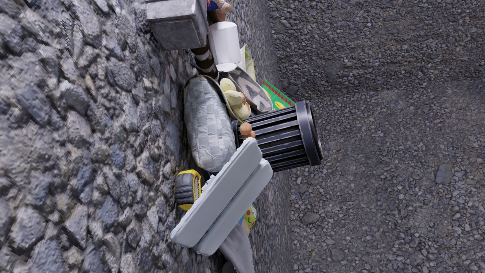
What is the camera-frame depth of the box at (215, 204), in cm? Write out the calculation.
Opposite edges: (255, 138), (175, 243)
Physical size across the line of sight ≈ 22.9 cm
Size in the image = √((255 - 175)² + (243 - 138)²) = 132 px
Focal length ≈ 350 px
Distance = focal length × physical size / size in the image = 350 × 22.9 / 132 = 60.7 cm
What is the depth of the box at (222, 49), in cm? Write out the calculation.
Opposite edges: (221, 21), (227, 72)
Physical size across the line of sight ≈ 12.2 cm
Size in the image = √((227 - 221)² + (72 - 21)²) = 51 px
Distance = focal length × physical size / size in the image = 350 × 12.2 / 51 = 83.7 cm
